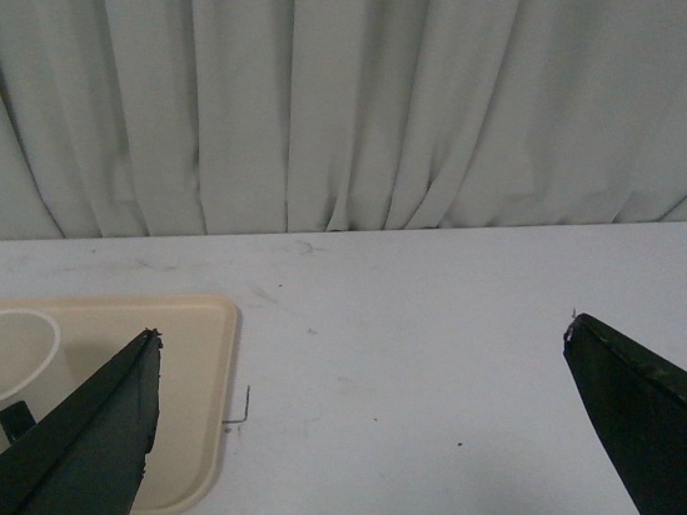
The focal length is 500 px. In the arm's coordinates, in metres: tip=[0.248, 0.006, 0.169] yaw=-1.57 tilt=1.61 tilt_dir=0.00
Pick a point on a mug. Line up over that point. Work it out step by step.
Mug: at (0, 359)
Spot straight below the gripper: below the image
Offset right in the image ≈ -0.237 m
Offset up in the image ≈ 0.200 m
Image right, in the arm's axes = (cos(yaw), sin(yaw)) = (cos(-1.57), sin(-1.57)) = (0.001, -1.000)
Image up, in the arm's axes = (-sin(yaw), cos(yaw)) = (1.000, 0.001)
Move = offset right * image right + offset up * image up = -0.237 * (0.001, -1.000) + 0.200 * (1.000, 0.001) = (0.200, 0.237) m
New position = tip + move = (0.248, 0.006) + (0.200, 0.237) = (0.448, 0.243) m
Length of the move = sqrt(0.200^2 + 0.237^2) = 0.310 m
Lined up before moving (within 0.02 m)? 0.310 >= 0.02, so no
